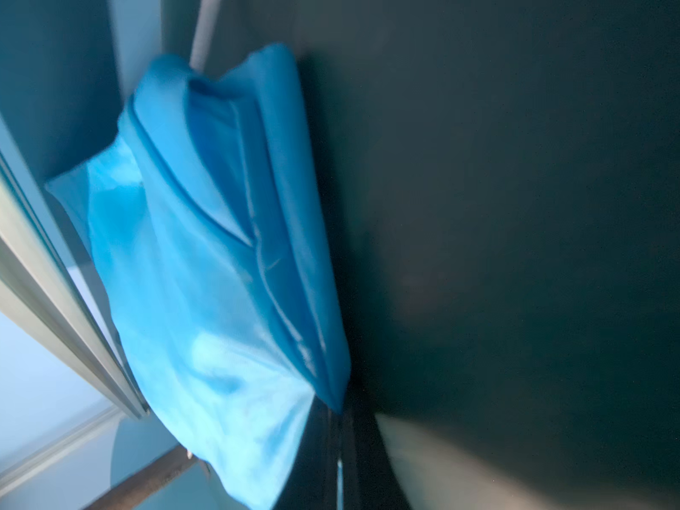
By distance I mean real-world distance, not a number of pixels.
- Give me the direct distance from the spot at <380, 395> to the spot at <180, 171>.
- 8.6 cm
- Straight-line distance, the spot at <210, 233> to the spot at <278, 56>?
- 4.5 cm
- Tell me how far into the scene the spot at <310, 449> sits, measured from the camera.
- 6.7 cm
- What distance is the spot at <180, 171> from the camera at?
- 7.4 cm
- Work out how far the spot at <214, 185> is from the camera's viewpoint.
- 7.1 cm
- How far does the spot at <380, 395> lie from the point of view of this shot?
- 9.4 cm
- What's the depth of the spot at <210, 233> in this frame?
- 7.7 cm
